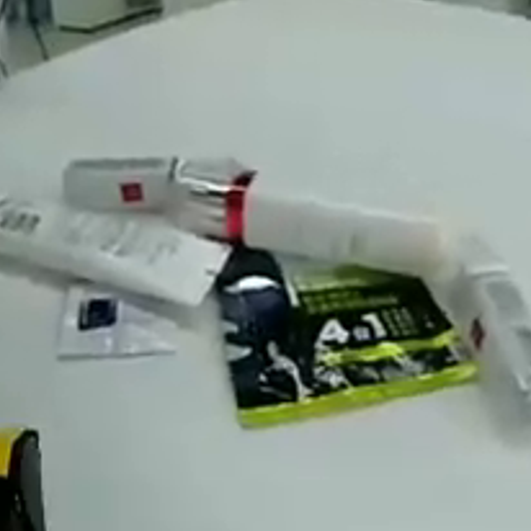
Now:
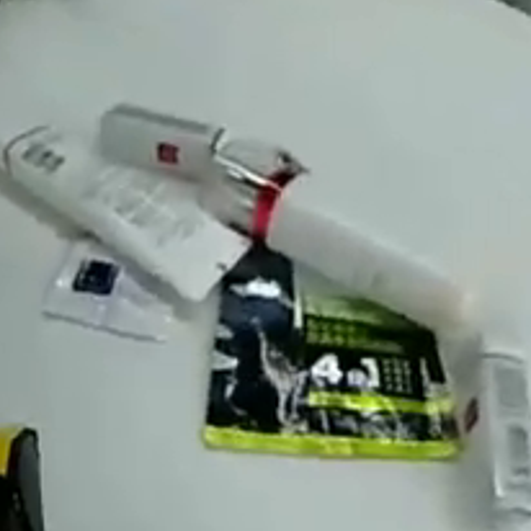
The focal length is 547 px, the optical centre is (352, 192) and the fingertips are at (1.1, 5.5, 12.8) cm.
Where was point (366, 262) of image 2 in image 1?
[340, 230]
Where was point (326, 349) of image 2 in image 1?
[327, 316]
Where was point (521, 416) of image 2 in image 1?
[523, 318]
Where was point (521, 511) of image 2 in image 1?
out of view
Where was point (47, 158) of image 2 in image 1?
[23, 220]
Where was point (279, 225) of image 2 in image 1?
[253, 221]
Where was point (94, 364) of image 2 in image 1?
[116, 388]
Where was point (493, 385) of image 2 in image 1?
[489, 300]
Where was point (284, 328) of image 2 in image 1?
[284, 309]
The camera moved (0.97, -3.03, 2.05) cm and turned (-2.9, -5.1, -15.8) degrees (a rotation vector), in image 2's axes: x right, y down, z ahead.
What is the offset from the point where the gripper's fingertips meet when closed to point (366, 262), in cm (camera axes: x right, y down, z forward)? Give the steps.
In image 1: (340, 230)
Lens distortion: small
With the camera's turn undone = (340, 230) rotated by (2.9, 5.1, 15.8) degrees = (382, 205)
Disparity in y = 205 - 262 = -57 px
Pixels from centre = 205 - 192 = 13 px
Depth = (focal length * move down - pixels from centre * move ahead) / disparity = (547 * (-3.03) - 13 * 2.05) / (-57) = (-1657.41 - 26.65) / (-57) = -1684.06 / (-57) = 29.5 cm
Right of the camera = (x - centre x) * depth / focal length = (366 - 352) * 29.5 / 547 = 0.8 cm
Down from the camera = (y - centre y) * depth / focal length = (262 - 192) * 29.5 / 547 = 3.8 cm
From the fingertips = (right, down, depth) - fingertips = (0.8, 3.8, 29.5) - (1.1, 5.5, 12.8) = (-0.3, -1.7, 16.7) cm
Between the fingers? no
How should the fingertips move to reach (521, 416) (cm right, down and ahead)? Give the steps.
In image 1: (523, 318)
Lens distortion: too large to triangulate
Depth ≈ 22.5 cm
Right of the camera ≈ 7.7 cm
Down from the camera ≈ 10.2 cm
From the fingertips = (right, down, depth) - fingertips = (7.7, 10.2, 22.5) - (1.1, 5.5, 12.8) = (6.6, 4.7, 9.7) cm
Between the fingers? no
